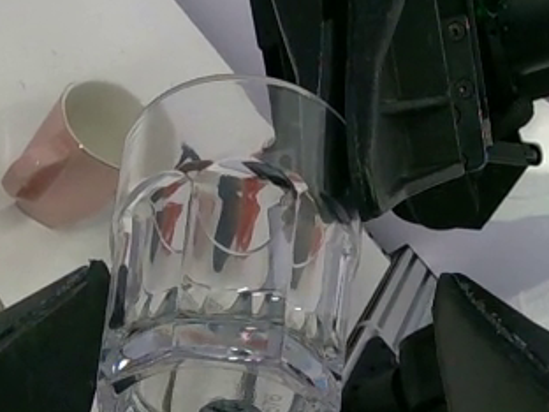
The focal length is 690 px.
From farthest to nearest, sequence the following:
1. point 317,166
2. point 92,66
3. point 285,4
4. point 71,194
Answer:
1. point 92,66
2. point 71,194
3. point 285,4
4. point 317,166

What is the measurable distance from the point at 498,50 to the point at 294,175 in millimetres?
176

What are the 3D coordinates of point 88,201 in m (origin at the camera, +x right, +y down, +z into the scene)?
(-0.143, -0.004, 0.539)

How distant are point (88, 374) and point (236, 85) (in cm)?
7.0

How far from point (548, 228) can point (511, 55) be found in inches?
24.29

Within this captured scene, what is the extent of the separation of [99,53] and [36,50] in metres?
0.075

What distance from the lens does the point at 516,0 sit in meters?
0.276

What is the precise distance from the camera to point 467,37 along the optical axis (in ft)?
0.705

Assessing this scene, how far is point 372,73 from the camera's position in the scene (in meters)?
0.170

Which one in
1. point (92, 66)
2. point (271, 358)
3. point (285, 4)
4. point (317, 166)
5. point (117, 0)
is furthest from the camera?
point (117, 0)

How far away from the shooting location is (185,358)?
124mm

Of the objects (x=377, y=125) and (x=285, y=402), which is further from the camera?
(x=377, y=125)

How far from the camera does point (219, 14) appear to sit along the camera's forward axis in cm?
90.0

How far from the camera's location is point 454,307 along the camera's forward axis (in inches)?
5.28

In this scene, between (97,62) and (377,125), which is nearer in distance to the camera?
(377,125)

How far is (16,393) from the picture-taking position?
0.104m

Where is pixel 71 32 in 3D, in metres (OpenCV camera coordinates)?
(-0.206, -0.176, 0.703)

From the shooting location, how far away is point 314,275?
139mm

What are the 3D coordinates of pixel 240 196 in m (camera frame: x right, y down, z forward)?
(-0.007, -0.002, 0.140)

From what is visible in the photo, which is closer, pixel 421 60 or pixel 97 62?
pixel 421 60

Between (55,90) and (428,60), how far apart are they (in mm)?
508

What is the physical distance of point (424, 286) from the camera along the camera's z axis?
919 millimetres
